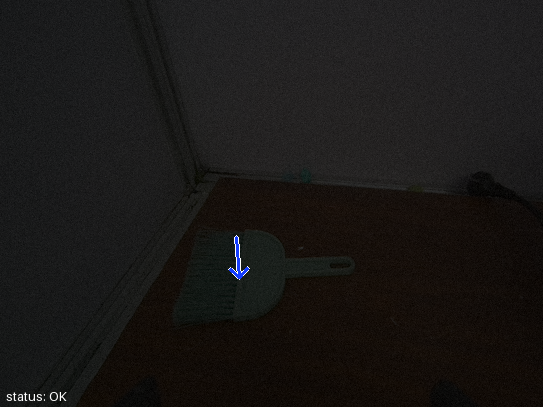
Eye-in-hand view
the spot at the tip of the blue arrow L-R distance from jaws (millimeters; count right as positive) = -56
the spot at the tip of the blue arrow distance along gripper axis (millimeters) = 178
